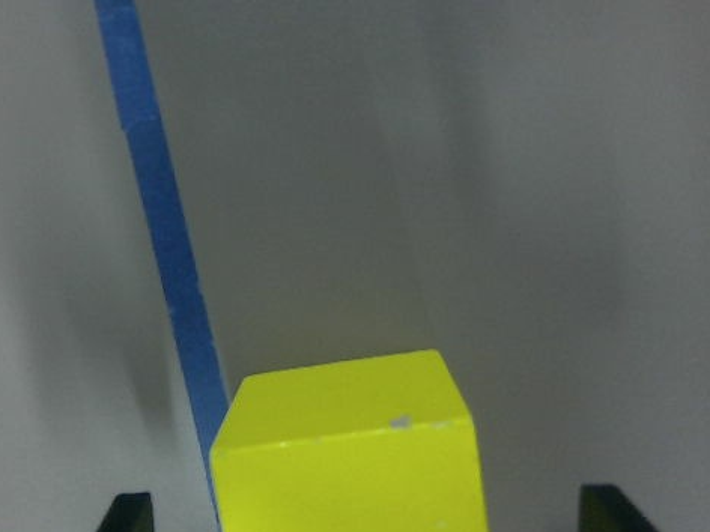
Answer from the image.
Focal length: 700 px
Move the end effector until it points at the yellow block seen at (348,495) — how far in each direction, sideways and vertical?
5 mm to the left; 15 mm up
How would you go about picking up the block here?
Line the gripper's fingers up with its left and right sides, then close them gently and evenly before lifting straight up.
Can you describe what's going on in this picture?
A bright yellow block sits on a plain grey surface, next to a long strip of blue tape. The dark tips of a gripper show at the bottom edge, one on either side of the block. The lighting is dim and the picture looks a little soft.
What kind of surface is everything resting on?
It is a plain, smooth grey surface with soft shadows across it.
